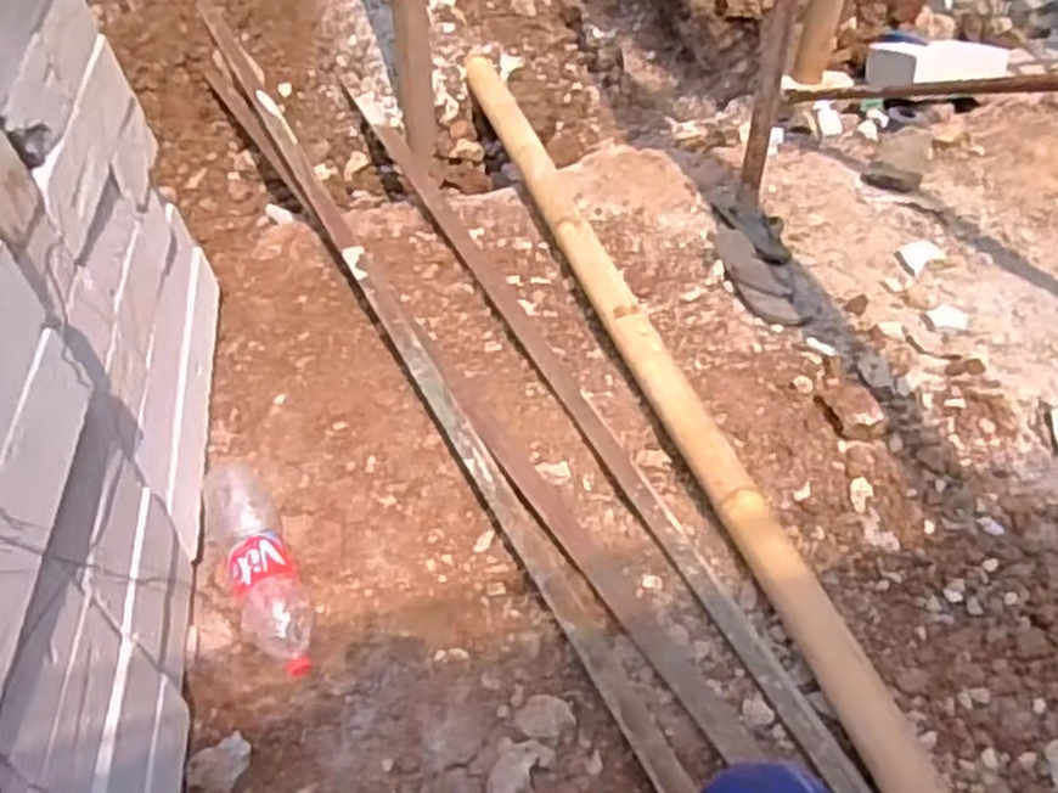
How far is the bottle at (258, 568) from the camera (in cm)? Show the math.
Opposite edges: (220, 462), (298, 676)
Actual span ≈ 31.5 cm
Span in the image = √((298 − 220)² + (676 − 462)²) = 228 px
Focal length ≈ 940 px
Distance = focal length × actual span ÷ span in the image = 940 × 31.5 ÷ 228 = 129.9 cm
